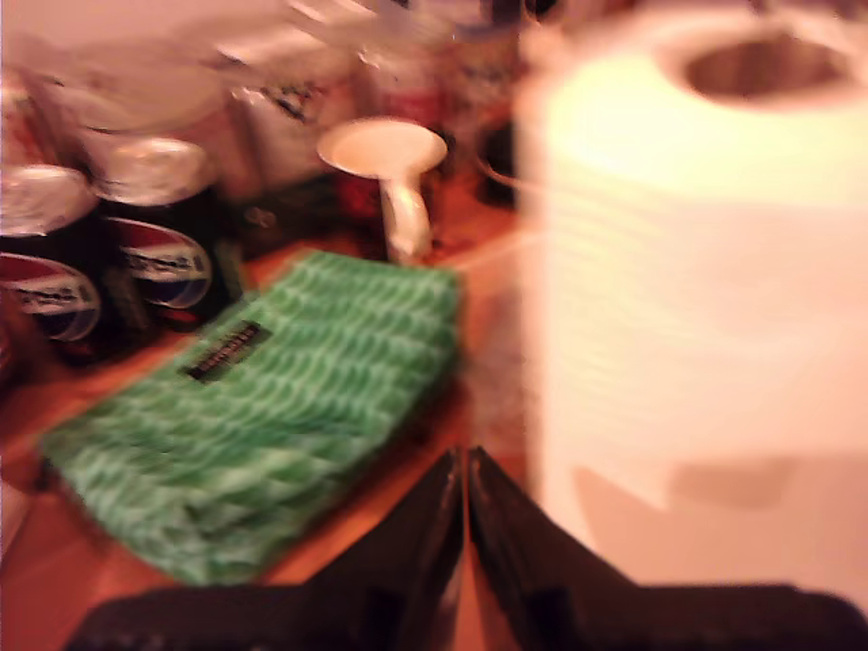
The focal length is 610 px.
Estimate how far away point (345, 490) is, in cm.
29.5
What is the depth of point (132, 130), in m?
0.382
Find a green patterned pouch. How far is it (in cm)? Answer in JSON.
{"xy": [265, 393], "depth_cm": 35.2}
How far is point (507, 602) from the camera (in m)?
0.085
